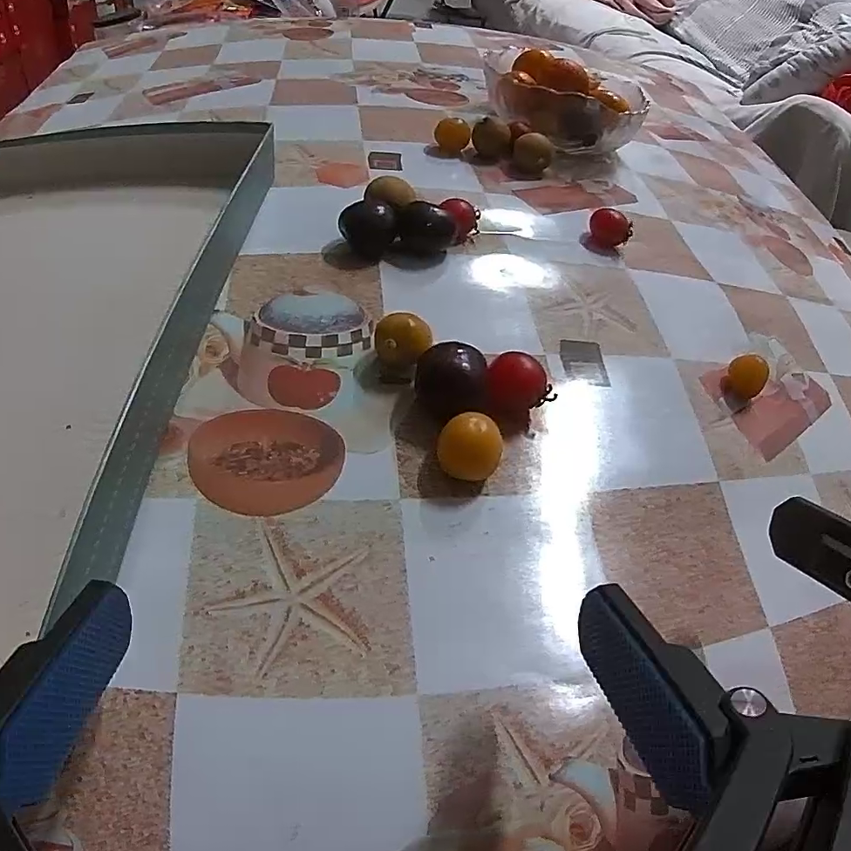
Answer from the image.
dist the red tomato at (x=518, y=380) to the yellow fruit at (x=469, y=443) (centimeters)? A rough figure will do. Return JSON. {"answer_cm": 3}
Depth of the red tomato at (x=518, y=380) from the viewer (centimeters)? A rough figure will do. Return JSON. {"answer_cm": 18}
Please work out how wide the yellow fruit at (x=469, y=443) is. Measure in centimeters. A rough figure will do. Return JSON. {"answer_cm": 2}
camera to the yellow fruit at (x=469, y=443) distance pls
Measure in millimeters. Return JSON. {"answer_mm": 166}
